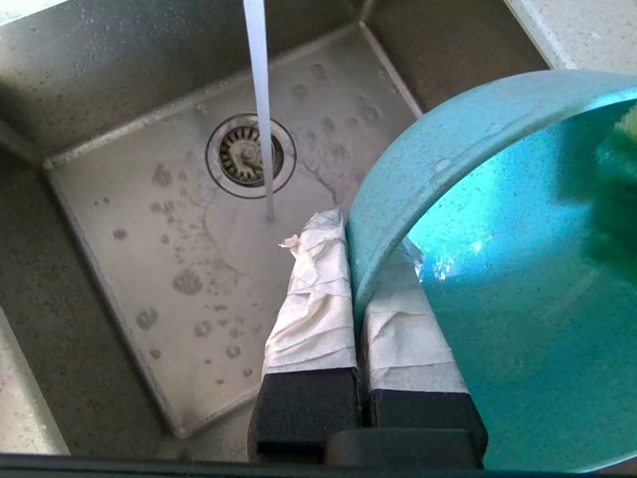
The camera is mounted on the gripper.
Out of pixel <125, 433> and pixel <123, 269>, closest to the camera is pixel <125, 433>.
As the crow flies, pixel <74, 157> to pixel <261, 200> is 9.2 inches.
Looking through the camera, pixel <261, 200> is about 21.7 inches away.
